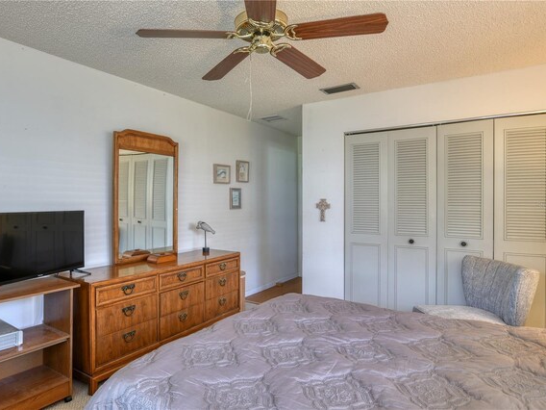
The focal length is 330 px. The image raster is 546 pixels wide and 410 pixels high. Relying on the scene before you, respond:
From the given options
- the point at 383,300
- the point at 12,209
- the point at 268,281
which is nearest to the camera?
the point at 12,209

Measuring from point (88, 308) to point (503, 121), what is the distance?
146 inches

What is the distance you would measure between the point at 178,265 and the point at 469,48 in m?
2.91

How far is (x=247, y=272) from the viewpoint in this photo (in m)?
4.72

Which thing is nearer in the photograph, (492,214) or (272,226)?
(492,214)

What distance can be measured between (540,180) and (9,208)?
164 inches

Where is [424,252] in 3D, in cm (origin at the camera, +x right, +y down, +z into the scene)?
(151, 47, 336)

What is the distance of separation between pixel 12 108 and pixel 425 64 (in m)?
3.24

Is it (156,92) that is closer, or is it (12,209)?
(12,209)

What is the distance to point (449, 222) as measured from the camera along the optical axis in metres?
3.26

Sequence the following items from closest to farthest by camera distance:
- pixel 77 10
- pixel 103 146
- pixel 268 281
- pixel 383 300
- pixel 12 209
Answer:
pixel 77 10, pixel 12 209, pixel 103 146, pixel 383 300, pixel 268 281

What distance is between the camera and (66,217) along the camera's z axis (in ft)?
7.77

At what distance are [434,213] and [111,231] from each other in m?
3.08

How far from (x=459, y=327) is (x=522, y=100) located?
7.36 ft

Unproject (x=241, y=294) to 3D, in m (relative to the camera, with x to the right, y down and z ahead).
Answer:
(-0.36, 1.02, 3.75)

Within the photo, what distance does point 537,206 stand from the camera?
2.90 meters

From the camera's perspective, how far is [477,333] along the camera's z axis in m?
1.76

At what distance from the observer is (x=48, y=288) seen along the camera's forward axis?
2.10 metres

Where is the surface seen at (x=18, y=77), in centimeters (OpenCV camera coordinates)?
(-186, -93, 238)

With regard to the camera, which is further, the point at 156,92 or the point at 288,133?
the point at 288,133

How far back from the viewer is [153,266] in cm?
289

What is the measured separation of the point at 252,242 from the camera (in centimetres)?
482

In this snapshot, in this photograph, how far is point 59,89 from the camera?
2608mm
